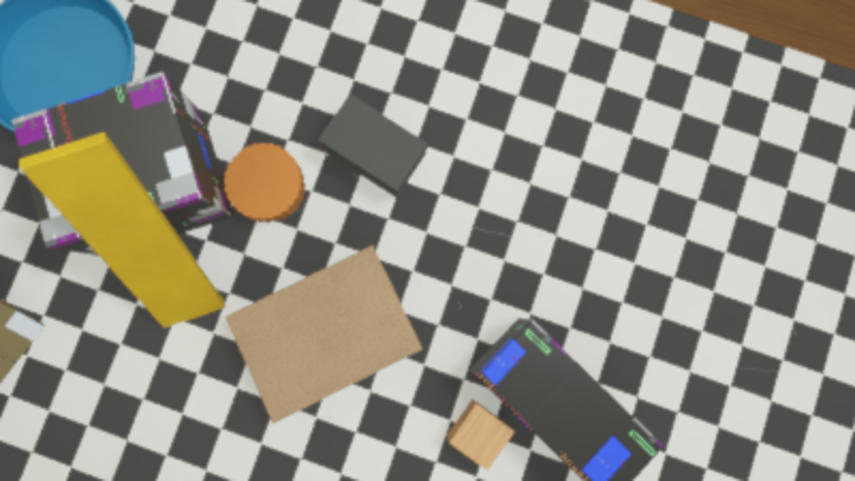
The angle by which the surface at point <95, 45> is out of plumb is 90°.
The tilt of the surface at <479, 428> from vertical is 89°.
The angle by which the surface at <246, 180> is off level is 0°.
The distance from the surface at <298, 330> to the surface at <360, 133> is 0.147 meters.
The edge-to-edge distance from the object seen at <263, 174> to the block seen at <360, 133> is 0.022 meters.
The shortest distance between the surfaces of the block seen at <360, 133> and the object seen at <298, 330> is 0.042 meters.
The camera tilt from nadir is 5°.
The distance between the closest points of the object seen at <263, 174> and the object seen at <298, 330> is 0.050 meters.
